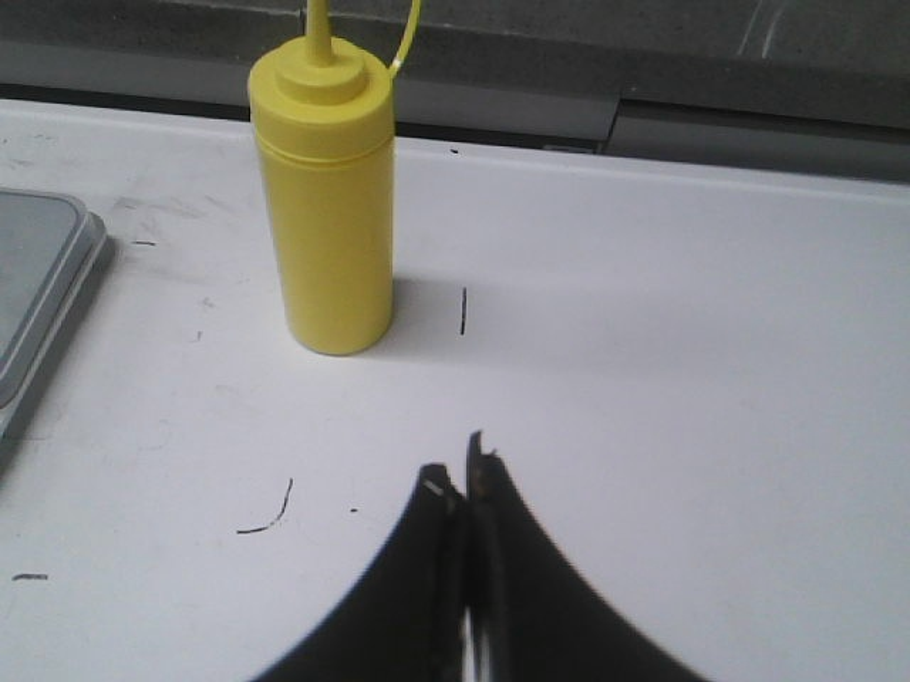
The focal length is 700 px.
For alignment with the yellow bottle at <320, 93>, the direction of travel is left.
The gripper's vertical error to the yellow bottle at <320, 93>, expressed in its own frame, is 2 inches up.
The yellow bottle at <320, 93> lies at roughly 11 inches from the camera.
